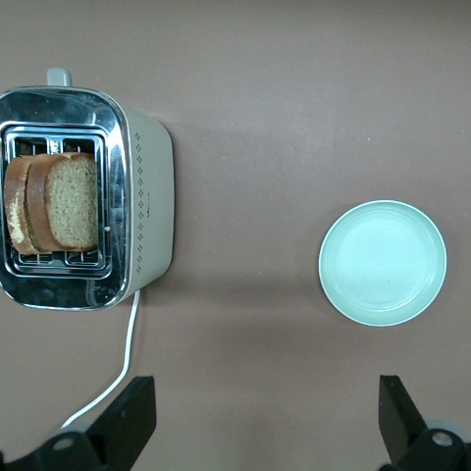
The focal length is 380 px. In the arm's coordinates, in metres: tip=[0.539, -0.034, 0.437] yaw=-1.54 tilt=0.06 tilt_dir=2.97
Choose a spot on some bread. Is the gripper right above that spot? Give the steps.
Bread: pixel (25, 240)
Where the gripper would land: (289, 236)
Gap right in the picture ≈ -0.262 m
Gap up in the picture ≈ 0.034 m
Picture right, in the arm's axes = (cos(yaw), sin(yaw)) = (cos(-1.54), sin(-1.54)) = (0.031, -1.000)
Picture up, in the arm's axes = (-sin(yaw), cos(yaw)) = (1.000, 0.031)
Move = gap right × picture right + gap up × picture up = -0.262 × (0.031, -1.000) + 0.034 × (1.000, 0.031) = (0.026, 0.263) m
Target = tip + move = (0.539, -0.034) + (0.026, 0.263) = (0.565, 0.229) m
Distance to move = √(0.026² + 0.263²) = 0.264 m
Lined up (within 0.02 m)? 0.264 ≥ 0.02, so no
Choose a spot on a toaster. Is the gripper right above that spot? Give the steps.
Toaster: pixel (52, 118)
Where the gripper would land: (289, 236)
Gap right in the picture ≈ -0.246 m
Gap up in the picture ≈ 0.160 m
Picture right, in the arm's axes = (cos(yaw), sin(yaw)) = (cos(-1.54), sin(-1.54)) = (0.031, -1.000)
Picture up, in the arm's axes = (-sin(yaw), cos(yaw)) = (1.000, 0.031)
Move = gap right × picture right + gap up × picture up = -0.246 × (0.031, -1.000) + 0.160 × (1.000, 0.031) = (0.152, 0.251) m
Target = tip + move = (0.539, -0.034) + (0.152, 0.251) = (0.691, 0.217) m
Distance to move = √(0.152² + 0.251²) = 0.293 m
Lined up (within 0.02 m)? 0.293 ≥ 0.02, so no
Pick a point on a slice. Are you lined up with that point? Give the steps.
Slice: pixel (61, 186)
Where the gripper would land: (289, 236)
Gap right in the picture ≈ -0.228 m
Gap up in the picture ≈ 0.087 m
Picture right, in the arm's axes = (cos(yaw), sin(yaw)) = (cos(-1.54), sin(-1.54)) = (0.031, -1.000)
Picture up, in the arm's axes = (-sin(yaw), cos(yaw)) = (1.000, 0.031)
Move = gap right × picture right + gap up × picture up = -0.228 × (0.031, -1.000) + 0.087 × (1.000, 0.031) = (0.080, 0.231) m
Target = tip + move = (0.539, -0.034) + (0.080, 0.231) = (0.619, 0.197) m
Distance to move = √(0.080² + 0.231²) = 0.244 m
Lined up (within 0.02 m)? 0.244 ≥ 0.02, so no
